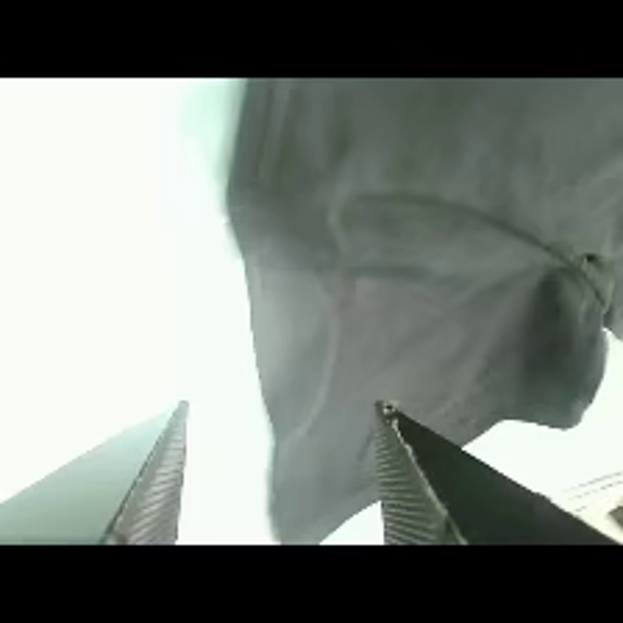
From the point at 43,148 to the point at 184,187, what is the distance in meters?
0.04

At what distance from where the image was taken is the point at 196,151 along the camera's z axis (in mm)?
175

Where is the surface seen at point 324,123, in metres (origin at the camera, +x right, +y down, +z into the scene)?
(0.010, -0.057, 0.192)

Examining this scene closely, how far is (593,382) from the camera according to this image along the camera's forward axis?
1.429ft

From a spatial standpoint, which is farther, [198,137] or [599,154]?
[599,154]

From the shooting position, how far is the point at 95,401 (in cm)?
20.7

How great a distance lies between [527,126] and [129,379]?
169 mm

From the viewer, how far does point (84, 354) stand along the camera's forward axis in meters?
0.19

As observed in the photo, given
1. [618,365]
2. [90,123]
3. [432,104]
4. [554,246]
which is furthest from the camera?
[618,365]

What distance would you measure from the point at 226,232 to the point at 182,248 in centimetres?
1.5

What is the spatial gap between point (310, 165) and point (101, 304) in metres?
0.07

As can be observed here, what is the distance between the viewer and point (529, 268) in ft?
1.03

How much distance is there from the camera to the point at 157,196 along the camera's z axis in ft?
0.58

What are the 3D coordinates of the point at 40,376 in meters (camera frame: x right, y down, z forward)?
(-0.071, 0.016, 0.190)

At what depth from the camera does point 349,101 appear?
0.632 ft

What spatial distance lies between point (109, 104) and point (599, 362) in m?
0.37

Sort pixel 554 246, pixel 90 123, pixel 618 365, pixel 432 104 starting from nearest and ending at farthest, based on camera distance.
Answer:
pixel 90 123
pixel 432 104
pixel 554 246
pixel 618 365

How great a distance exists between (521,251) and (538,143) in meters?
0.06

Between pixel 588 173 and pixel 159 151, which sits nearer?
pixel 159 151

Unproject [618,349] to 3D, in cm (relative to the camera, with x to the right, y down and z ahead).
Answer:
(21.0, 1.7, 42.6)

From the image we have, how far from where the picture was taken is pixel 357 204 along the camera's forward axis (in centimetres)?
22.7

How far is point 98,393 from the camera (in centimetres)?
20.6
